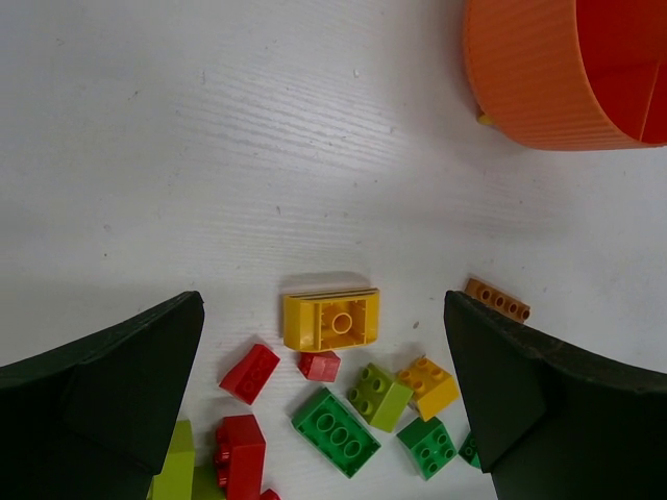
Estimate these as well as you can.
Query: From this photo, how wide is one of the loose legos in cm? Number only.
Result: 3.2
Query: the depth at the loose legos in cm? Number only.
Result: 26.8
